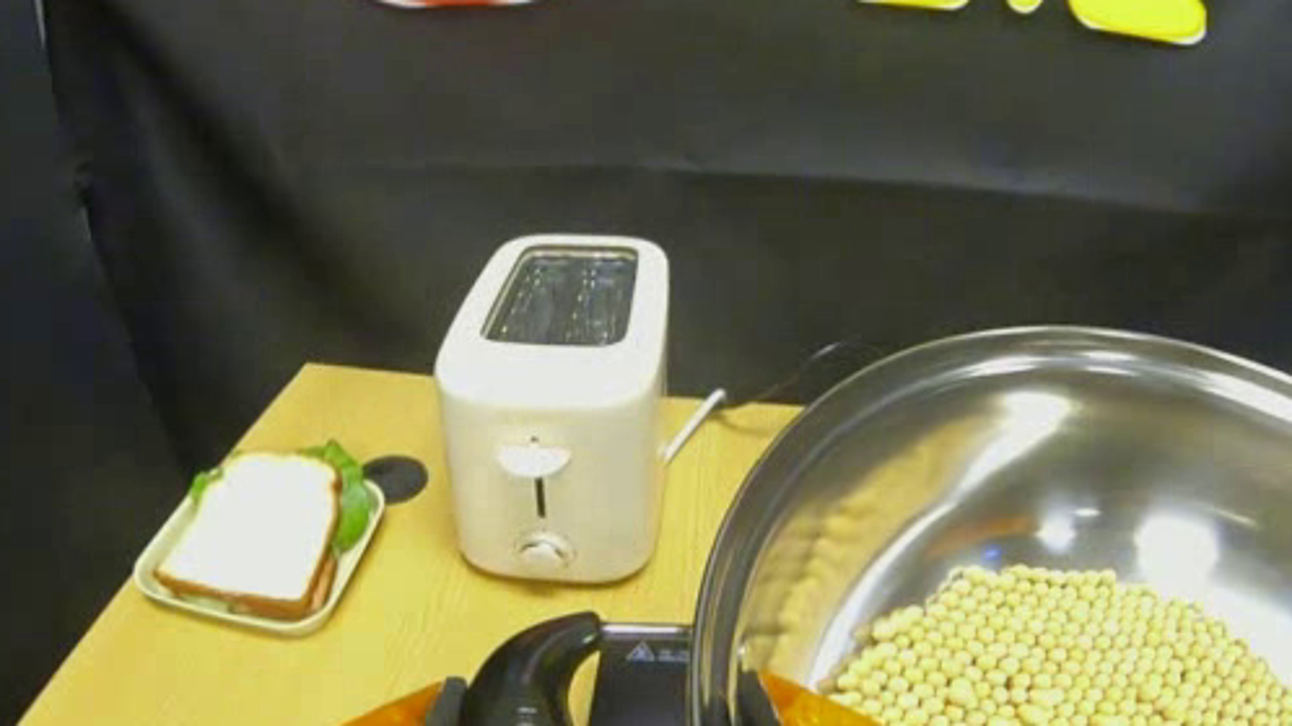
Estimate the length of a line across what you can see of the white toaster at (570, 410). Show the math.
Physical size: about 11.3 cm
Opposite edges: (442, 418), (662, 405)
Size in the image = sqrt((662 - 442)^2 + (418 - 405)^2) = 220 px
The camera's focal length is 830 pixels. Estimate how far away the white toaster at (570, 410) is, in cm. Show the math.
Distance = focal length * physical size / size in the image = 830 * 11.3 / 220 = 42.6 cm
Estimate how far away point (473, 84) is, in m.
0.640
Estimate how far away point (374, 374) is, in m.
0.682
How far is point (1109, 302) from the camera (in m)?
0.692
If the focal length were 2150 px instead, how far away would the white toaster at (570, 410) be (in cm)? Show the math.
Distance = focal length * physical size / size in the image = 2150 * 11.3 / 220 = 110.4 cm
